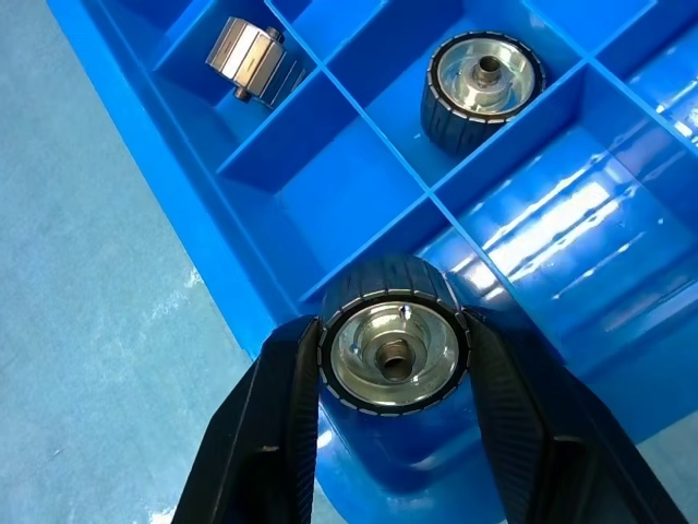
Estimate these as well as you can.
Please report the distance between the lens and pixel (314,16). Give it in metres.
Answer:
0.177m
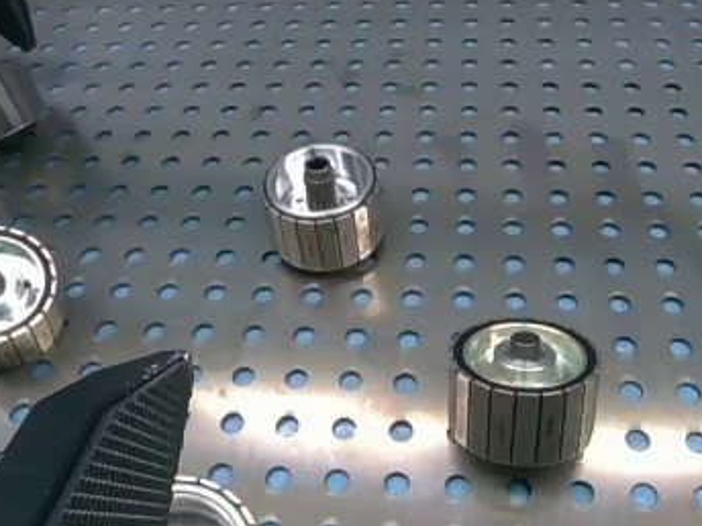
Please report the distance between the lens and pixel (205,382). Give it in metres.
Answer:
0.251m
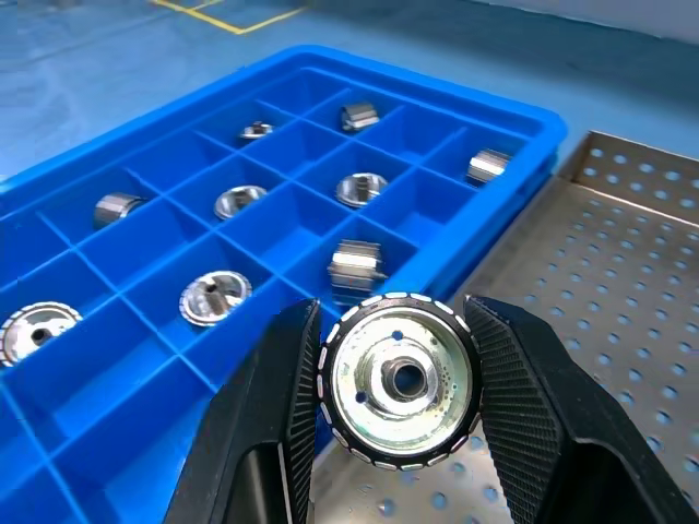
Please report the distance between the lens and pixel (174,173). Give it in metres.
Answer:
0.305m
